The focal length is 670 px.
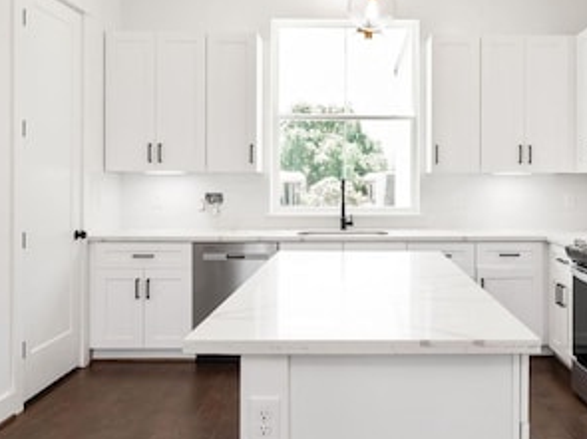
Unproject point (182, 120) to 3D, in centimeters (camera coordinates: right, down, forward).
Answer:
(-83, -76, 510)

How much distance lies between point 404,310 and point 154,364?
3328 millimetres

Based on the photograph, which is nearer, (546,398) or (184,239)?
(546,398)

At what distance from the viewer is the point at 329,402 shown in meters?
1.72

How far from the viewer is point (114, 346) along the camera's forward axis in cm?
496

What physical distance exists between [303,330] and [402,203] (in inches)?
149

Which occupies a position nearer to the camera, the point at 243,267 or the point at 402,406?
the point at 402,406

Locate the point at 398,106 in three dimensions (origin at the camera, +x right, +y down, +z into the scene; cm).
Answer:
(87, -93, 536)

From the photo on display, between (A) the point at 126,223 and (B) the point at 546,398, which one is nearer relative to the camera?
(B) the point at 546,398

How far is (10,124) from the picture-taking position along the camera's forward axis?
3.82 metres

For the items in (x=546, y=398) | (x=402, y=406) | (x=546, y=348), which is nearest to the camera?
(x=402, y=406)

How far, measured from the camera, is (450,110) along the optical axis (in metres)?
4.96

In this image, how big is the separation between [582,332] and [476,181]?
5.79 feet

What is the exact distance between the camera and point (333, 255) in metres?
3.28

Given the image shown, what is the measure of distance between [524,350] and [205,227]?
407 cm

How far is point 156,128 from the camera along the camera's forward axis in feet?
16.8

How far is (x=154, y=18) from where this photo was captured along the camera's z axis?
5.45 meters

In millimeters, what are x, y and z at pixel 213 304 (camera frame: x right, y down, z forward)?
(-551, 600, 4880)

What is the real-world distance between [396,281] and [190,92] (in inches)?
121

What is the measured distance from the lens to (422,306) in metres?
2.02

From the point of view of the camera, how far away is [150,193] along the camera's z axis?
5.50 metres

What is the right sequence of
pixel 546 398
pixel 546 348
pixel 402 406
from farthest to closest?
pixel 546 348 > pixel 546 398 > pixel 402 406

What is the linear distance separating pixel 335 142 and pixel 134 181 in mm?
1659
